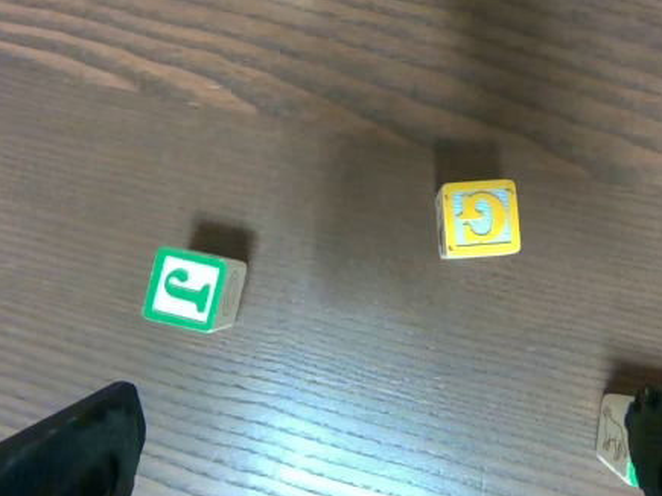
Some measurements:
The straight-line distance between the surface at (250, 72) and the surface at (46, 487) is 20 centimeters.
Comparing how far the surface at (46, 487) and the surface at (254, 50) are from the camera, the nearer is the surface at (46, 487).
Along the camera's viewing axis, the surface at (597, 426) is 21 centimeters out.
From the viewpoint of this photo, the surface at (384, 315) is 23 centimeters away.
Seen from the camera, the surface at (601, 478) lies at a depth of 21 centimeters.
